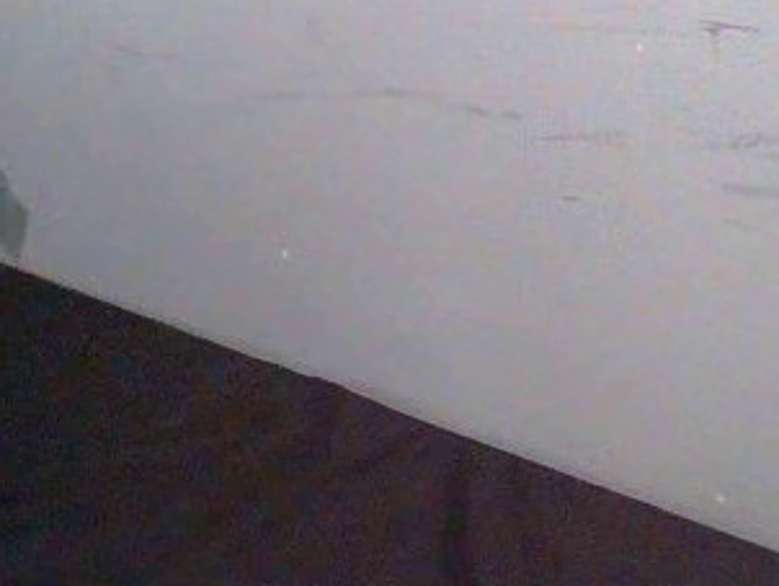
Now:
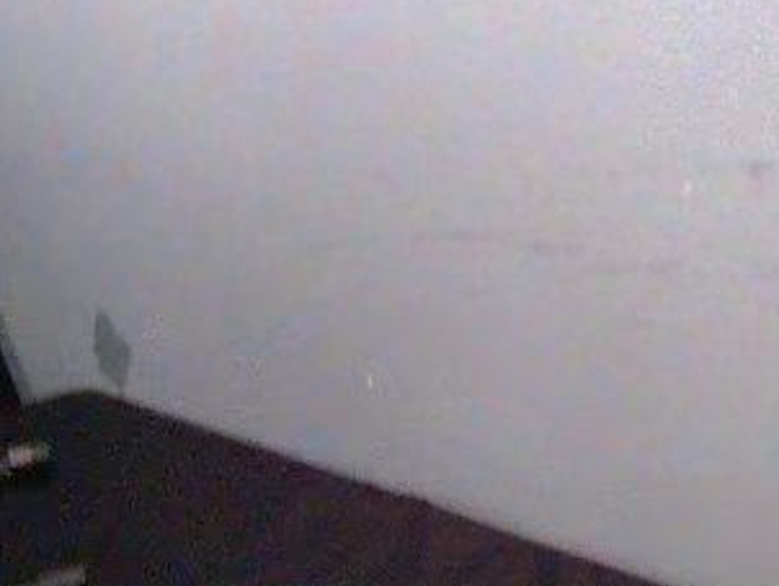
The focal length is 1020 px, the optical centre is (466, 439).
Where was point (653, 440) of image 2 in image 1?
[582, 324]
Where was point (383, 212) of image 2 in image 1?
[309, 65]
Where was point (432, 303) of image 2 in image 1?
[356, 169]
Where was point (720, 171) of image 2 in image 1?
[677, 29]
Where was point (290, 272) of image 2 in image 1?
[204, 130]
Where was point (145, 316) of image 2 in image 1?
[44, 176]
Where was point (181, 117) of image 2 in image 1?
out of view
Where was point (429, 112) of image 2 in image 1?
out of view
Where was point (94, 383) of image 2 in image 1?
out of view
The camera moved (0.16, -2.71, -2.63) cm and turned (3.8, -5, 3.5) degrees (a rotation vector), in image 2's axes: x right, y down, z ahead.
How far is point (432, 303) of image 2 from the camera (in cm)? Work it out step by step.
Same point in image 1: (356, 169)
Lens distortion: small
Without the rotation = (356, 169) rotated by (-3.8, 5, -3.5) degrees = (433, 246)
Shift in y = 246 - 303 = -57 px
Pixels from centre = 246 - 439 = -193 px
Depth = (focal length × move down - pixels from centre × move ahead) / shift = (1020 × (-2.71) - (-193) × (-2.63)) / (-57) = (-2764.2 - 507.59) / (-57) = -3271.79 / (-57) = 57.4 cm
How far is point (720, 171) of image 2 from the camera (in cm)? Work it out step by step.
Same point in image 1: (677, 29)
Lens distortion: small
Without the rotation = (677, 29) rotated by (-3.8, 5, -3.5) degrees = (742, 83)
Shift in y = 83 - 171 = -88 px
Pixels from centre = 83 - 439 = -356 px
Depth = (focal length × move down - pixels from centre × move ahead) / shift = (1020 × (-2.71) - (-356) × (-2.63)) / (-88) = (-2764.2 - 936.28) / (-88) = -3700.48 / (-88) = 42.1 cm
